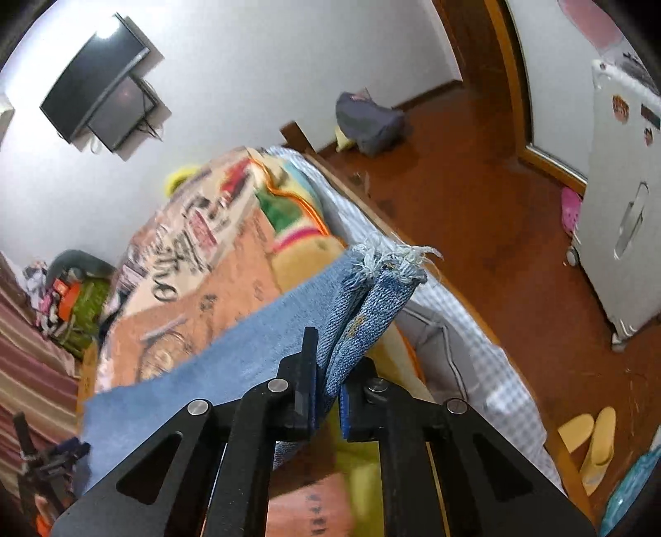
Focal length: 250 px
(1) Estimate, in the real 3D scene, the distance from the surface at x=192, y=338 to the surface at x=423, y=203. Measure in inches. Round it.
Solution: My estimate is 38 in.
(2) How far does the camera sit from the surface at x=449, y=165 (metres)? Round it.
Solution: The surface at x=449, y=165 sits about 1.02 m away.
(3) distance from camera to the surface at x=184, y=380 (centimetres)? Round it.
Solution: The depth is 22 cm.
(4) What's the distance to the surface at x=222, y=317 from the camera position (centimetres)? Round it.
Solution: 30 cm.
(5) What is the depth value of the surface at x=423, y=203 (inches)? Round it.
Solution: It's roughly 39 in from the lens.
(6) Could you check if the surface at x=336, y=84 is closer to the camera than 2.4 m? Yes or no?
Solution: yes
